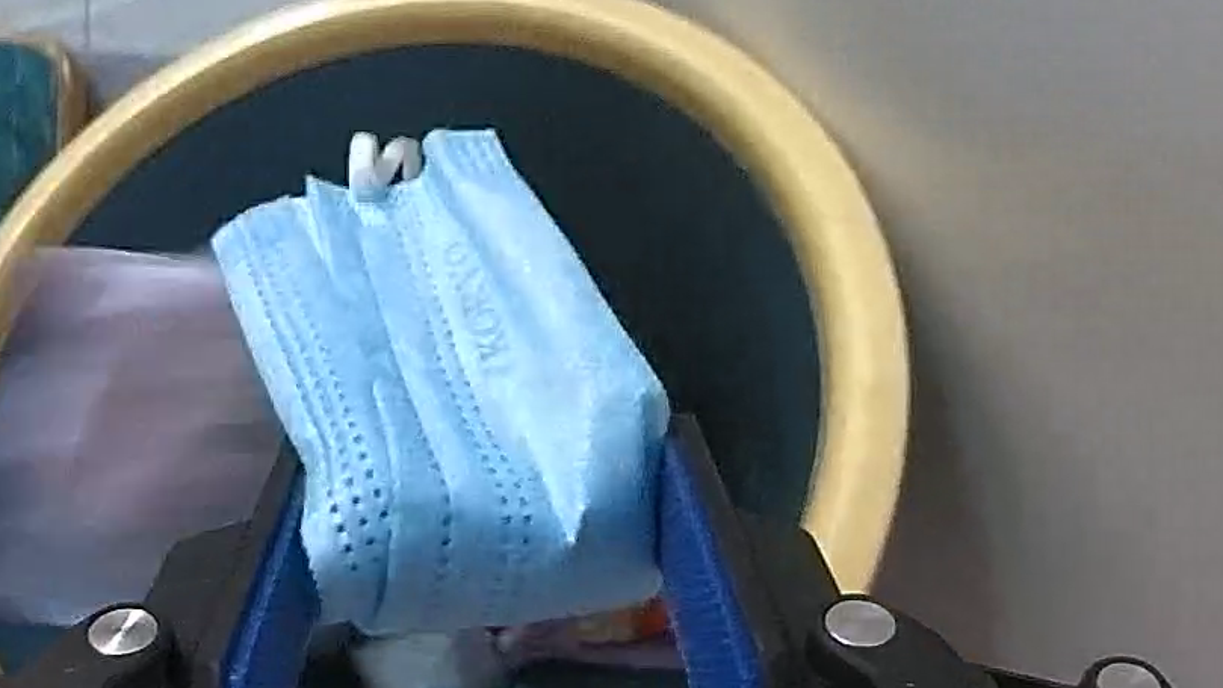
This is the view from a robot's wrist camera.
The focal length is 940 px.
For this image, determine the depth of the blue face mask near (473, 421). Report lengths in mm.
around 109 millimeters

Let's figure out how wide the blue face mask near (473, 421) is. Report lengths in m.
around 0.043 meters

